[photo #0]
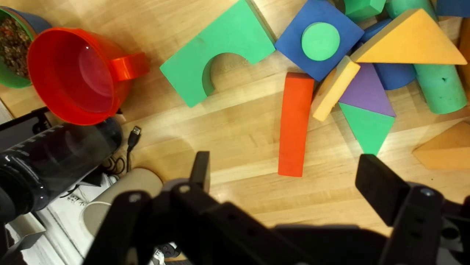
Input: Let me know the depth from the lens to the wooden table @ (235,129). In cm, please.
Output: 44.0
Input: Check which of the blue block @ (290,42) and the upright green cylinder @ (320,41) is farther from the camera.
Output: blue block
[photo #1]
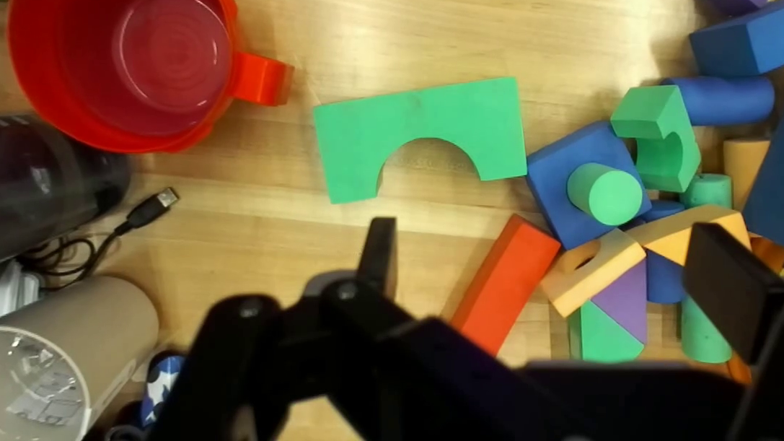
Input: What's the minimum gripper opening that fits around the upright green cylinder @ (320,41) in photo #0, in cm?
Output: 3.9
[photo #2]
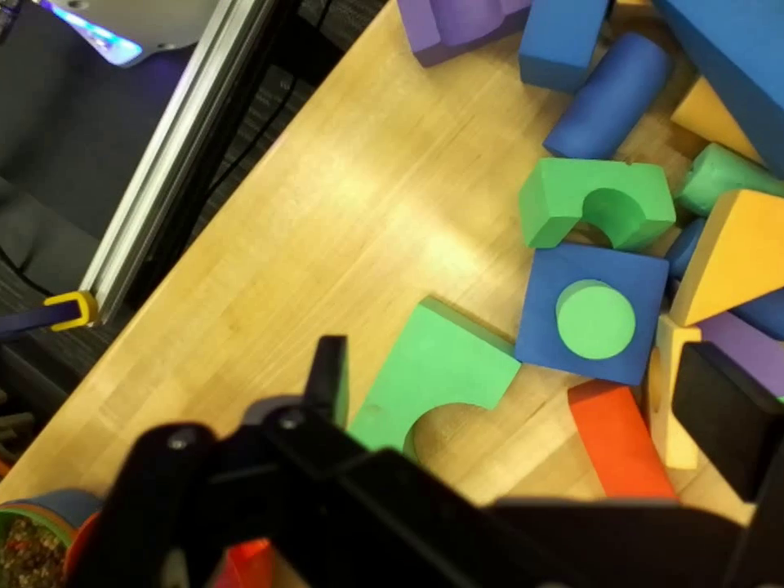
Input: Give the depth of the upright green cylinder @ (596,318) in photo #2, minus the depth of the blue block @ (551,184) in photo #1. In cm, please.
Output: -9.7
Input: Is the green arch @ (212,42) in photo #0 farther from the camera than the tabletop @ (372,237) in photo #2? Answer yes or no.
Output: no
